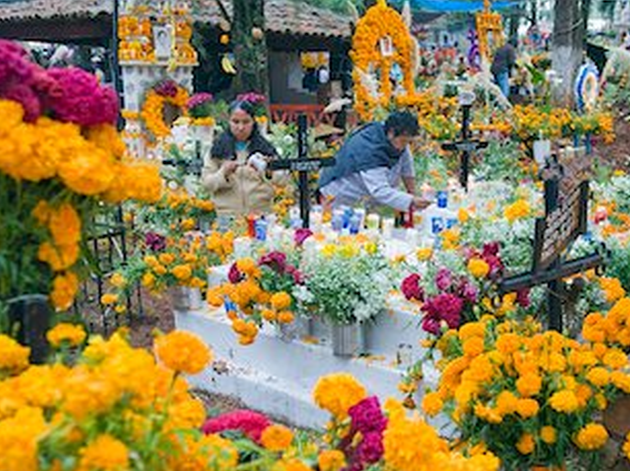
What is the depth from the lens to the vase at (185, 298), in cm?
604.3
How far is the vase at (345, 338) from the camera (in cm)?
511.5
